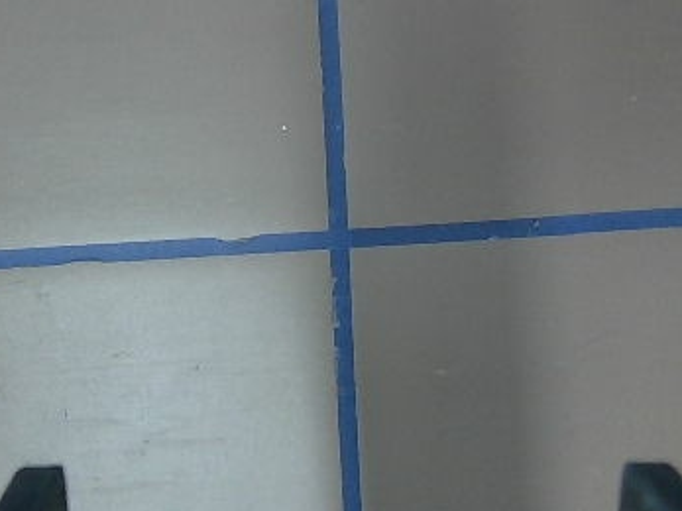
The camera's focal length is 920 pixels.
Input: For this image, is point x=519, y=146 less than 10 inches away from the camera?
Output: No.
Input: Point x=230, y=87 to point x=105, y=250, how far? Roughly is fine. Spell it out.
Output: Four inches.
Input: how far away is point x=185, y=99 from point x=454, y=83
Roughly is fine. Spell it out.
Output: Five inches.
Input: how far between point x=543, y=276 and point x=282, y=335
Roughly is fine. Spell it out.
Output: Six inches.
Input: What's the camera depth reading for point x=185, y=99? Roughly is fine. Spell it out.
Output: Eighteen inches.
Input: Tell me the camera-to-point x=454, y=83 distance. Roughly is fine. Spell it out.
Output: Nineteen inches.
